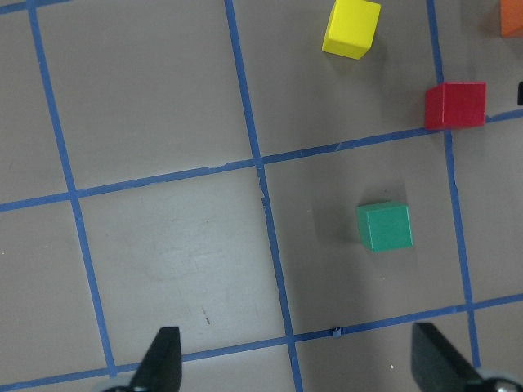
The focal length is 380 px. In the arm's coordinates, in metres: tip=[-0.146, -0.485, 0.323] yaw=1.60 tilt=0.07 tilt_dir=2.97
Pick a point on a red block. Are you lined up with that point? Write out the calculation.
Red block: pixel (454, 105)
Spot straight below the gripper: (272, 231)
Gap right in the picture ≈ 0.209 m
Gap up in the picture ≈ 0.145 m
Picture right, in the arm's axes = (cos(yaw), sin(yaw)) = (cos(1.60), sin(1.60)) = (-0.029, 1.000)
Picture up, in the arm's axes = (-sin(yaw), cos(yaw)) = (-1.000, -0.029)
Move = gap right · picture right + gap up · picture up = 0.209 · (-0.029, 1.000) + 0.145 · (-1.000, -0.029) = (-0.151, 0.205) m
Goal = tip + move = (-0.146, -0.485) + (-0.151, 0.205) = (-0.297, -0.280) m
Length of the move = √((-0.151)² + 0.205²) = 0.255 m
Lined up (within 0.02 m)? 0.255 ≥ 0.02, so no
